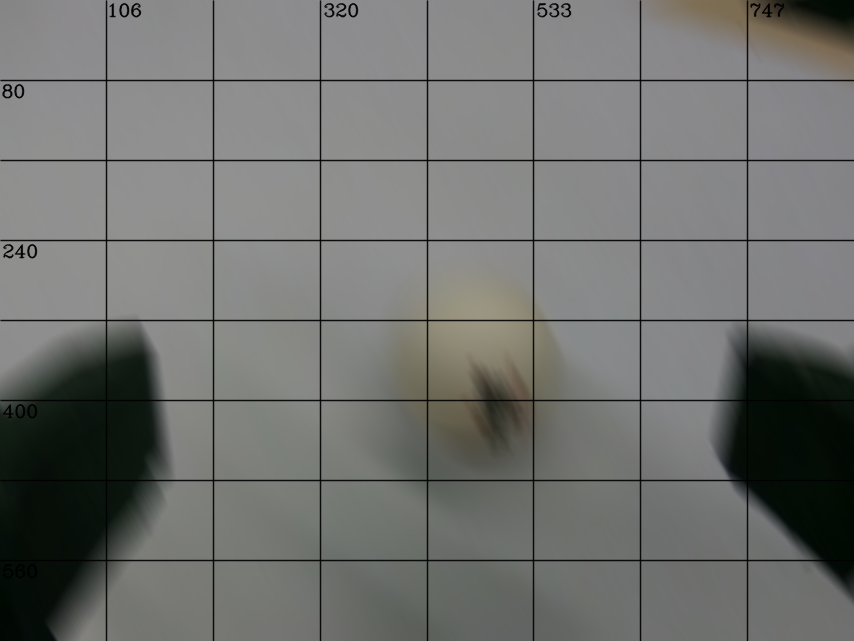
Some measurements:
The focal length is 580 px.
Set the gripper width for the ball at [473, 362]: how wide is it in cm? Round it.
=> I'd estimate 4 centimeters.
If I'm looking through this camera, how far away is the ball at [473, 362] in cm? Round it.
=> It's about 12 centimeters away.
